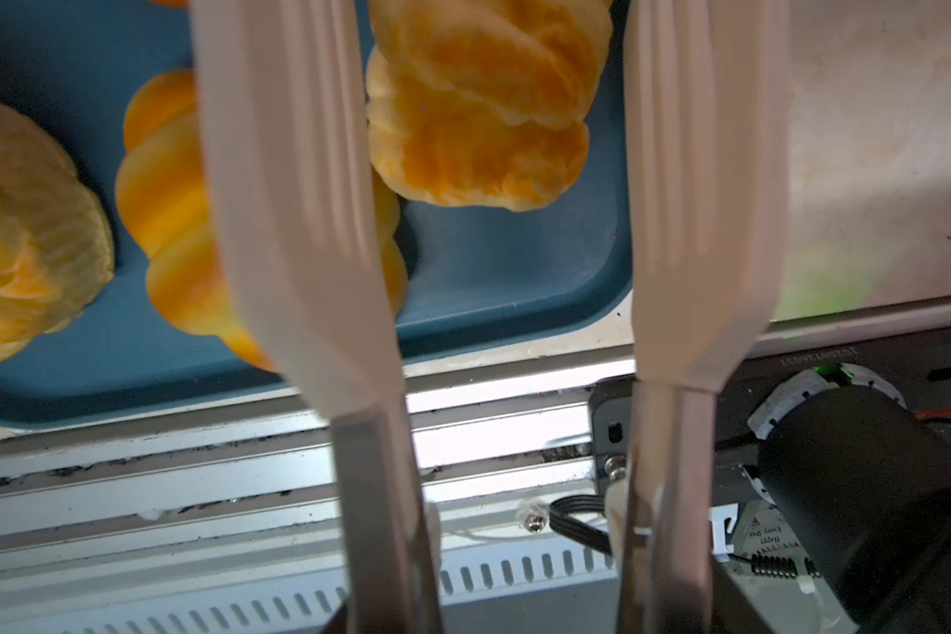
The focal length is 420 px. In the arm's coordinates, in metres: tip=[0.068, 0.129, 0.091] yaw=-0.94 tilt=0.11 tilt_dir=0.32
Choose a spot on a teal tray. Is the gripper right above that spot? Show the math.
Teal tray: pixel (502, 286)
Going straight down, the gripper lands at: (527, 342)
Error right in the image ≈ -0.010 m
Error up in the image ≈ 0.024 m
Image right, in the arm's axes = (cos(yaw), sin(yaw)) = (cos(-0.94), sin(-0.94)) = (0.590, -0.808)
Image up, in the arm's axes = (-sin(yaw), cos(yaw)) = (0.808, 0.590)
Move = error right × image right + error up × image up = -0.010 × (0.590, -0.808) + 0.024 × (0.808, 0.590) = (0.013, 0.022) m
New position = tip + move = (0.068, 0.129) + (0.013, 0.022) = (0.081, 0.151) m
Distance to move = √(0.013² + 0.022²) = 0.026 m
Lined up (within 0.02 m)? 0.026 ≥ 0.02, so no
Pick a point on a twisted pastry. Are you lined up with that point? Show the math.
Twisted pastry: pixel (483, 84)
Going straight down, the gripper lands at: (527, 342)
Error right in the image ≈ -0.010 m
Error up in the image ≈ 0.086 m
Image right, in the arm's axes = (cos(yaw), sin(yaw)) = (cos(-0.94), sin(-0.94)) = (0.590, -0.808)
Image up, in the arm's axes = (-sin(yaw), cos(yaw)) = (0.808, 0.590)
Move = error right × image right + error up × image up = -0.010 × (0.590, -0.808) + 0.086 × (0.808, 0.590) = (0.064, 0.059) m
New position = tip + move = (0.068, 0.129) + (0.064, 0.059) = (0.132, 0.188) m
Distance to move = √(0.064² + 0.059²) = 0.087 m
Lined up (within 0.02 m)? 0.087 ≥ 0.02, so no
